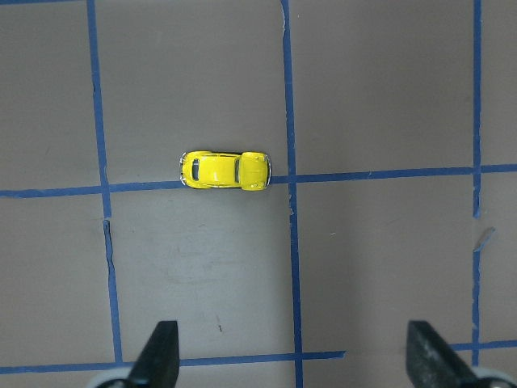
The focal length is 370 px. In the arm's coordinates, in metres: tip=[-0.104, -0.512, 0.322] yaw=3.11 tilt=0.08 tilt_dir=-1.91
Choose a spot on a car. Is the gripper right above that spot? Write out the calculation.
Car: at (203, 169)
Spot straight below the gripper: (266, 230)
Gap right in the picture ≈ -0.074 m
Gap up in the picture ≈ 0.080 m
Picture right, in the arm's axes = (cos(yaw), sin(yaw)) = (cos(3.11), sin(3.11)) = (-1.000, 0.032)
Picture up, in the arm's axes = (-sin(yaw), cos(yaw)) = (-0.032, -1.000)
Move = gap right · picture right + gap up · picture up = -0.074 · (-1.000, 0.032) + 0.080 · (-0.032, -1.000) = (0.071, -0.082) m
Target = tip + move = (-0.104, -0.512) + (0.071, -0.082) = (-0.033, -0.594) m
Length of the move = √(0.071² + (-0.082)²) = 0.108 m
Lined up (within 0.02 m)? 0.108 ≥ 0.02, so no
